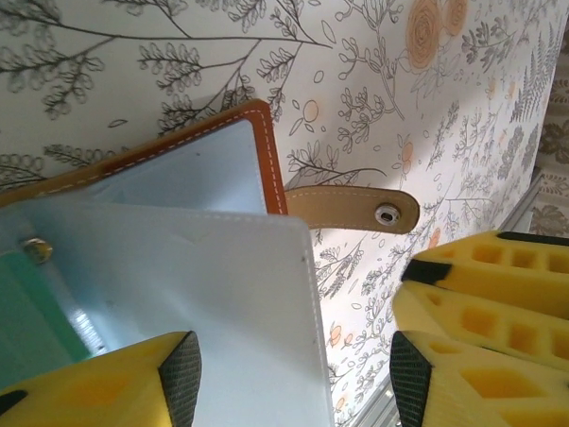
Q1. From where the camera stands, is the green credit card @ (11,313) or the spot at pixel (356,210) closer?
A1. green credit card @ (11,313)

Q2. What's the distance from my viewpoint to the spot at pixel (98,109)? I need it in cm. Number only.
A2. 9.3

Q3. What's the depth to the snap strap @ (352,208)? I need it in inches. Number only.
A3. 5.7

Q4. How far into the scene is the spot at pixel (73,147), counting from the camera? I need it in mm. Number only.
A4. 91

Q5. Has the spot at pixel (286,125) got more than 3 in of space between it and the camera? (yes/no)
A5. yes

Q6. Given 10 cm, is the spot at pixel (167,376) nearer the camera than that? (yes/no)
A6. yes

